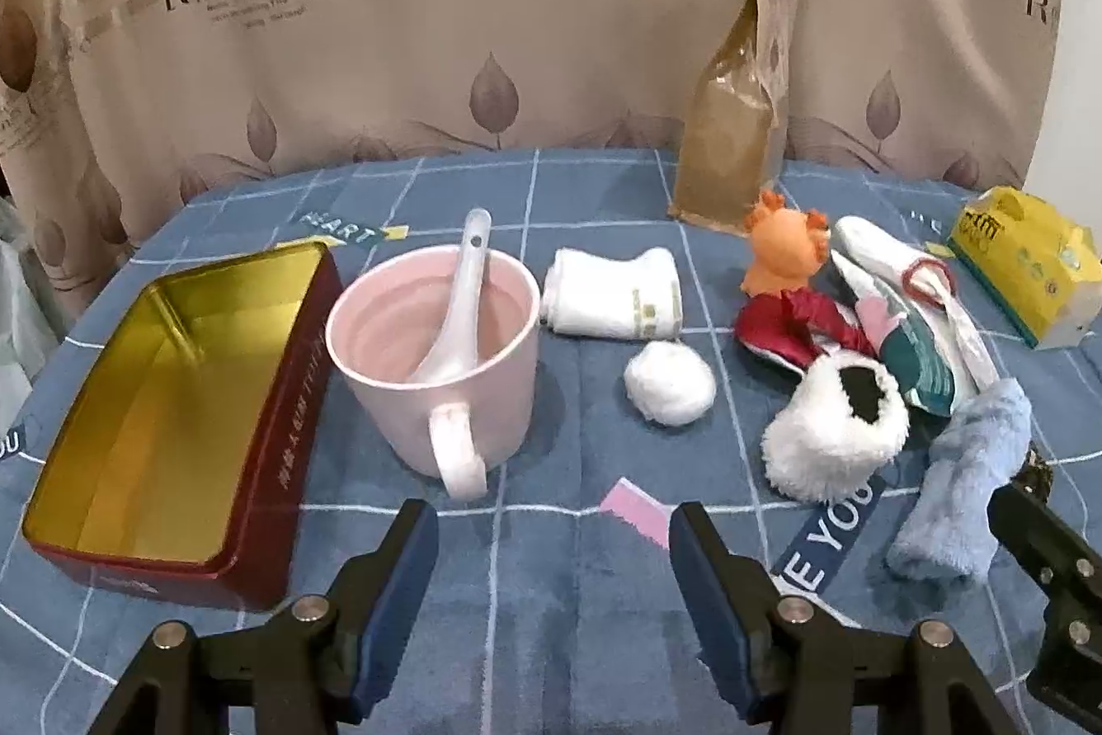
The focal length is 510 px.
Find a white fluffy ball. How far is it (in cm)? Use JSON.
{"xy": [671, 382], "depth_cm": 24.2}
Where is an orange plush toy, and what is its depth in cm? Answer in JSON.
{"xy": [788, 246], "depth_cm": 27.9}
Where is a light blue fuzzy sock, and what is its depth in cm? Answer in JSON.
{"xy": [962, 485], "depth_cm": 16.7}
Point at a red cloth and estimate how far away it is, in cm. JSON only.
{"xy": [788, 328], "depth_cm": 26.1}
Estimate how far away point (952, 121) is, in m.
0.418
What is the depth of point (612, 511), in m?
0.221
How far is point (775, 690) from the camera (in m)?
0.060
